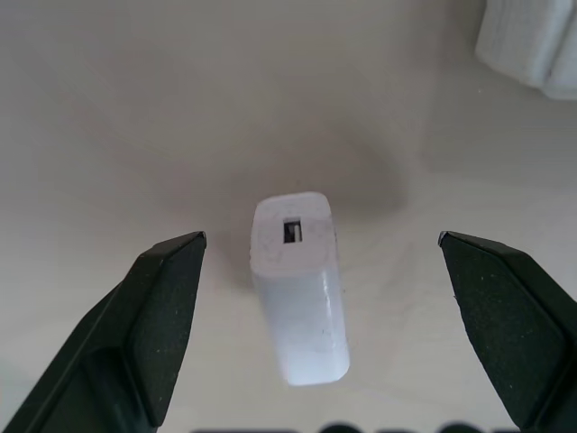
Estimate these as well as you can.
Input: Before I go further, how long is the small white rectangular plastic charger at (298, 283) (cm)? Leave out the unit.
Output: 6.0
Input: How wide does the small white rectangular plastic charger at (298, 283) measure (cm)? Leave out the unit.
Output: 2.1
